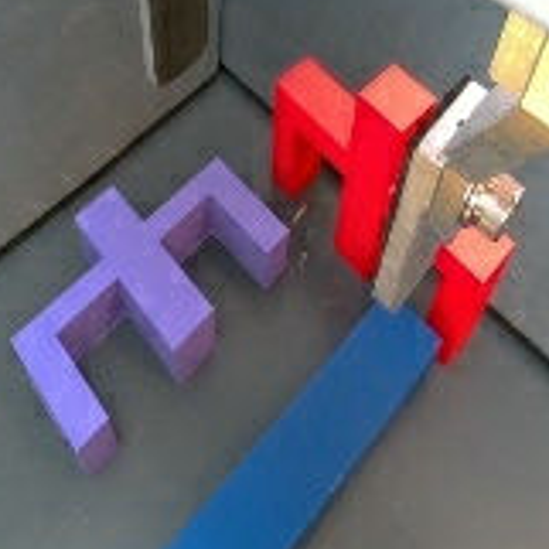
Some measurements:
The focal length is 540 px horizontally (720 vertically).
Input: the point at (x=49, y=199) further from lens than the point at (x=421, y=479)
Output: yes
Input: The purple block located at (x=151, y=301) — depth (centimeters)?
Output: 30.4 centimetres
Input: Depth estimate for the red block located at (x=352, y=138), please. Give it in centimeters.
Output: 30.3 centimetres
Input: Let me know the depth of the point at (x=540, y=373). Give it in centimeters.
Output: 33.2 centimetres
Input: Check whether the distance from the camera to the point at (x=479, y=267) exceeds 60 centimetres.
Output: no
